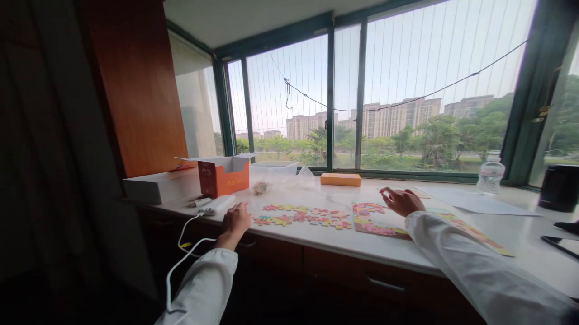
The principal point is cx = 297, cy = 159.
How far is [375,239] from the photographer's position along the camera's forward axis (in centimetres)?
36.3

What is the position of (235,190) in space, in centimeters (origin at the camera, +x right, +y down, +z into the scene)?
(-32.4, 21.3, 75.4)

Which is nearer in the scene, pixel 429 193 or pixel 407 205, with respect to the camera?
pixel 407 205

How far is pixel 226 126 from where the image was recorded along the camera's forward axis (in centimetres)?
128.9

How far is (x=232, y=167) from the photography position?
2.835 ft

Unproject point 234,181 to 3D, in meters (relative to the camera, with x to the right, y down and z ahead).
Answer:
(-0.318, 0.149, 0.732)

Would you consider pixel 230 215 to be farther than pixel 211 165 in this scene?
No

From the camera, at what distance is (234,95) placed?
3342 millimetres

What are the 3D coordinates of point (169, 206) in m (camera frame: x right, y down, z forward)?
(-0.555, 0.266, 0.622)

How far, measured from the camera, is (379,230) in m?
0.398

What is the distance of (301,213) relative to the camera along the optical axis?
50.6 centimetres

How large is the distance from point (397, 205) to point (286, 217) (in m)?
0.349

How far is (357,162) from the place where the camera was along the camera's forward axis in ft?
3.475

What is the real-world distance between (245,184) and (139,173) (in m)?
0.574

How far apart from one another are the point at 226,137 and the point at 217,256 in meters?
1.220

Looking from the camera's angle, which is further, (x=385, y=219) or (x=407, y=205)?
(x=385, y=219)

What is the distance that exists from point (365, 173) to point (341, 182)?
0.963 ft

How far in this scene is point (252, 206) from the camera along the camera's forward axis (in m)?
0.570

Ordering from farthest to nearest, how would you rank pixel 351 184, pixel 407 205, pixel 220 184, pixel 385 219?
pixel 351 184 > pixel 220 184 > pixel 385 219 > pixel 407 205

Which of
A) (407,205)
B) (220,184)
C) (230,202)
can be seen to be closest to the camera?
(407,205)

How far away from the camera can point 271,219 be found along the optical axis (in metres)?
0.469

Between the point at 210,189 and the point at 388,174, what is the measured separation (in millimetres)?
1061

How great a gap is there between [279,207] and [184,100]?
72.43 inches
